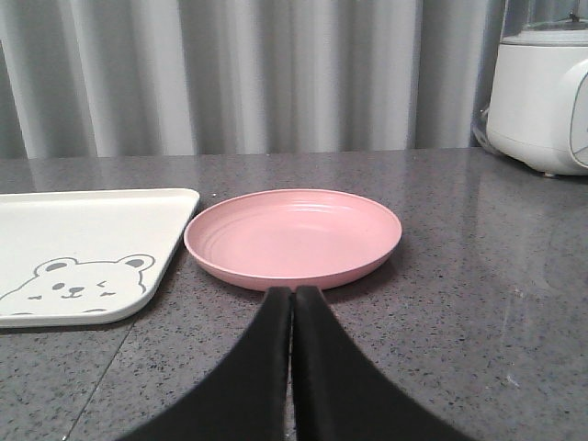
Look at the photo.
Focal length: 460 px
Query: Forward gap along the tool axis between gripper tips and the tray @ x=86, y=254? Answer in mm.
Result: 278
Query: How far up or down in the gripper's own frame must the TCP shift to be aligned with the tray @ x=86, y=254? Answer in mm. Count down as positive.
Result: 122
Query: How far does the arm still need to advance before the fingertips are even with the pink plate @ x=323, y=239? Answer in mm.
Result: 293
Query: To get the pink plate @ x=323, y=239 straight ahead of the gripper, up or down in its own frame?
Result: down
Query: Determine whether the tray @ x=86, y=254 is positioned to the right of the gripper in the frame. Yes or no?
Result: no
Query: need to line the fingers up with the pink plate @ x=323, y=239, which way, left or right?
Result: right
